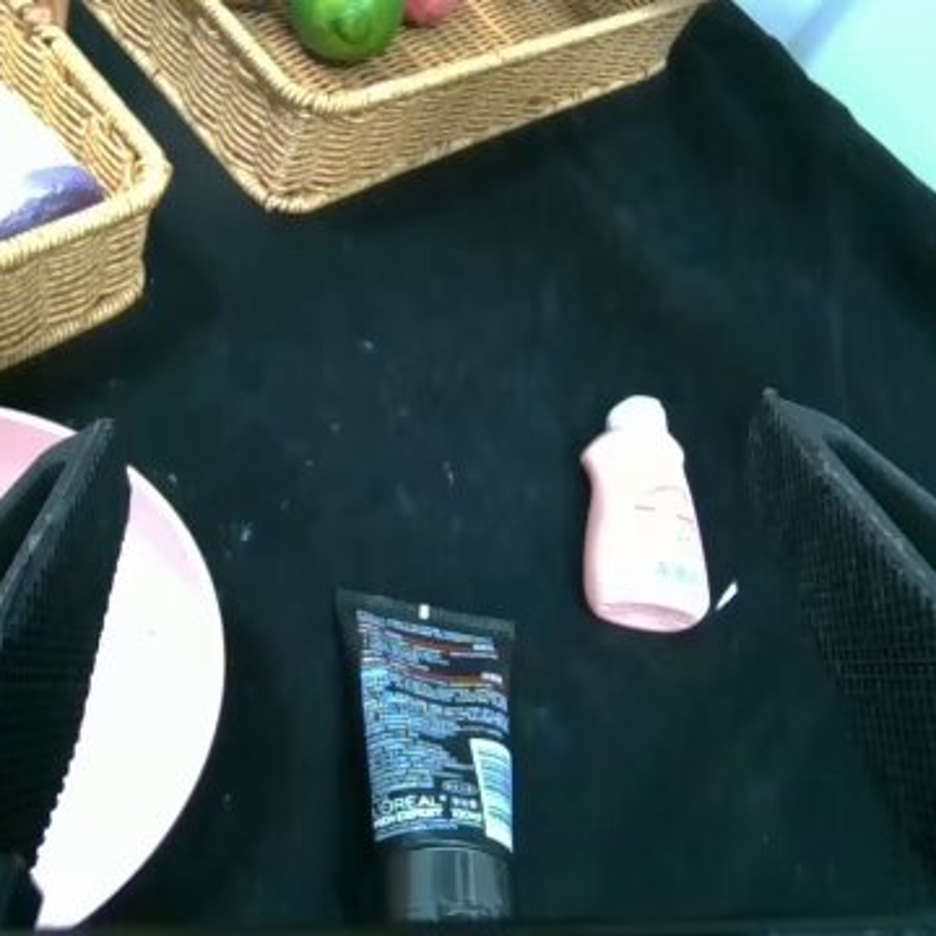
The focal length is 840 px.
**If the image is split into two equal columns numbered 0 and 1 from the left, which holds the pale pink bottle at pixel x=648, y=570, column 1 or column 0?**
Column 1.

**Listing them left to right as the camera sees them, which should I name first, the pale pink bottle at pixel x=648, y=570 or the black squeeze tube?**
The black squeeze tube.

